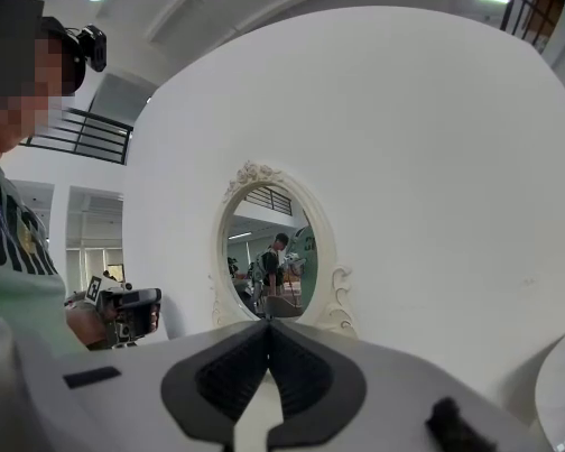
### What's the length of the vector from the surface at x=225, y=250 to the surface at x=248, y=122? [cm] Round it. Don't use digits.
sixty-one centimetres

### What's the depth of the surface at x=248, y=122 in this frame? [cm] Round it. Don't use digits.
seventy-two centimetres

### depth from camera for the surface at x=424, y=209
[cm] Round it. Don't use digits.
forty-one centimetres

### Can you tell how far the surface at x=201, y=315 is from the camera? [cm] Round it. Don't use digits.
seventy-nine centimetres

### Measure the surface at x=424, y=209 to the surface at x=142, y=149, straight line. [cm] Round it. Don't use digits.
two hundred fifty-one centimetres

### Give me the range from the camera to the surface at x=142, y=149. [cm] Round it. Don't use digits.
one hundred fifty-six centimetres

### What's the depth of the surface at x=225, y=250 in this frame? [cm] Round it. Don't use digits.
seventy-five centimetres

### How far away does the surface at x=413, y=224 sit from the point where this was shot? [cm] Round it. Don't use digits.
forty-two centimetres

